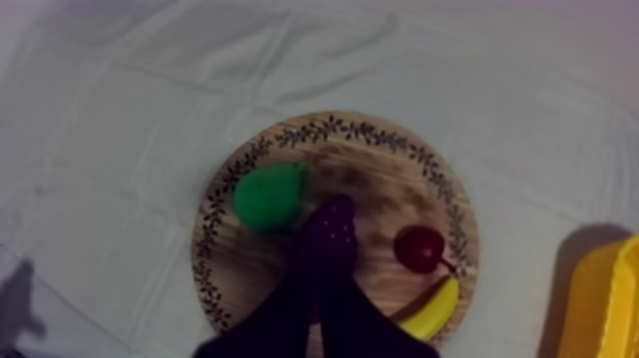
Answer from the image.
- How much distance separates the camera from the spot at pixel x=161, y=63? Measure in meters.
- 0.441 meters
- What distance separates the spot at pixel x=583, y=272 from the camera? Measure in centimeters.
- 33.3 centimeters
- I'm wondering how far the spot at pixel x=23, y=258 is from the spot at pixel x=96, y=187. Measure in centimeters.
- 17.2 centimeters
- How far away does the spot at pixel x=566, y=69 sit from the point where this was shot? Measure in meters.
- 0.431 meters
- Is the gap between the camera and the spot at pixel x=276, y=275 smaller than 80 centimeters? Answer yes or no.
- yes
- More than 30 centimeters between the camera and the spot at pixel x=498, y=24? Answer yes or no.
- yes
